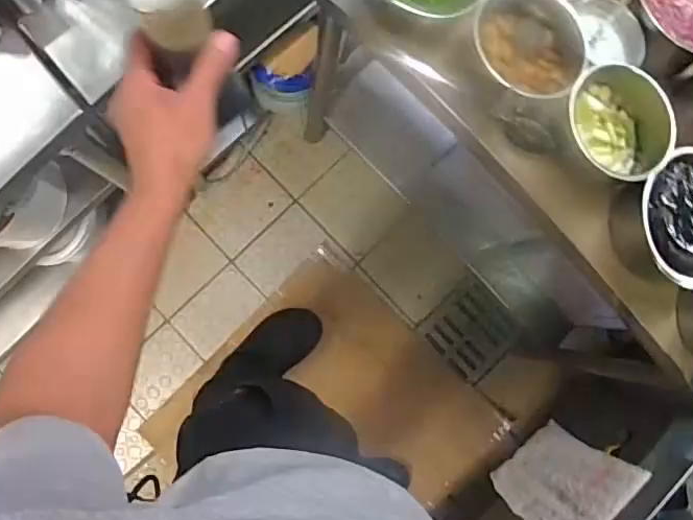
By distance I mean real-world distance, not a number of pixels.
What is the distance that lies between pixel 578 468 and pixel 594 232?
37.8 centimetres

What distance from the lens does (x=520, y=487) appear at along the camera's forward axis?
39.43 inches

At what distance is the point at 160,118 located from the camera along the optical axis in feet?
1.565

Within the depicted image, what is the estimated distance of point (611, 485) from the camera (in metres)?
0.799

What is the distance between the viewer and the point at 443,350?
59.14 inches

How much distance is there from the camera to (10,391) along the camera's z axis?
38.0 centimetres

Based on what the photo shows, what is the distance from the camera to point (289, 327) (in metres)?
1.453

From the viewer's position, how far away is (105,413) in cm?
42.4

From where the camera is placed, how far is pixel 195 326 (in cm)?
145.4

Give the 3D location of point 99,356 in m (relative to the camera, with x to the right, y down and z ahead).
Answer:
(-0.169, 0.070, 0.418)

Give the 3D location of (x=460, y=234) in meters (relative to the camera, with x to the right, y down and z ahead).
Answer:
(0.237, -0.050, 1.322)

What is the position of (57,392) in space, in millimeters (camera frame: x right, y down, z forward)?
(-189, 92, 391)

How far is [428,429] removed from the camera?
4.865ft
